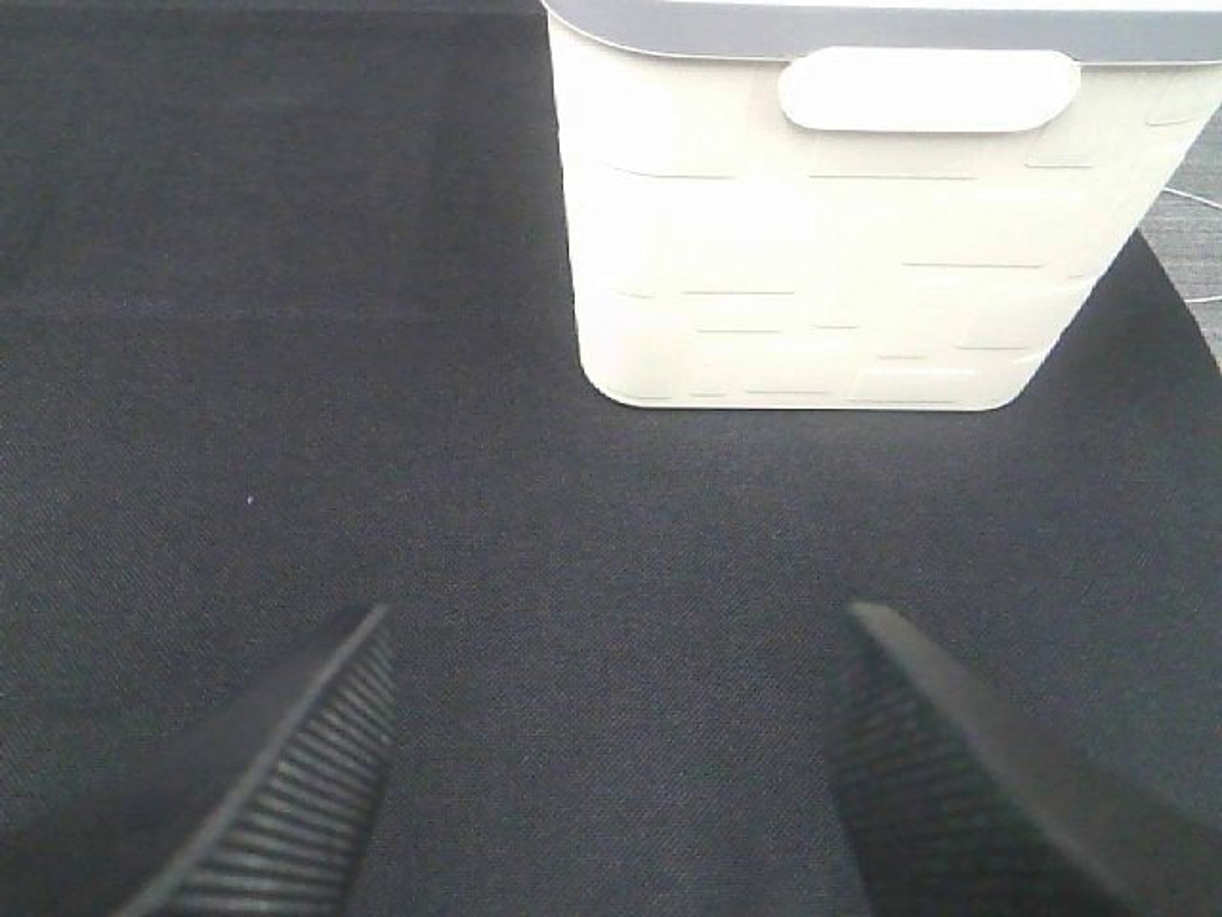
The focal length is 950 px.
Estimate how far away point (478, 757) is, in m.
0.348
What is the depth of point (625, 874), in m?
0.324
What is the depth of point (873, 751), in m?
0.109
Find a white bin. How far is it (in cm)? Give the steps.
Position in the image: (821, 251)
Endpoints: (566, 205), (1150, 205)
Size in the image = 1150 - 566 = 584 px
Physical size ≈ 21.3 cm
Distance from the camera = focal length × physical size / size in the image = 950 × 21.3 / 584 = 34.6 cm
